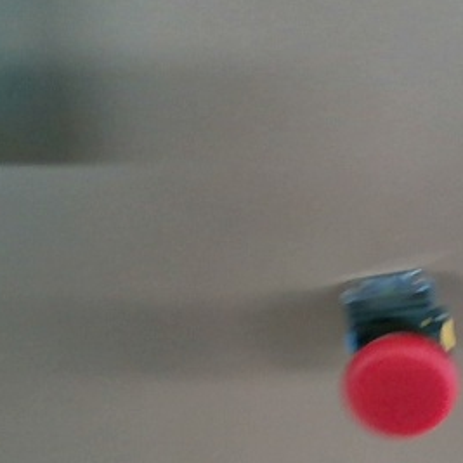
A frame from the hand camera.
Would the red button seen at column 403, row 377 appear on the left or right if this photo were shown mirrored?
Left.

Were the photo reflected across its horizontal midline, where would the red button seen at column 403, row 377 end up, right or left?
Right.

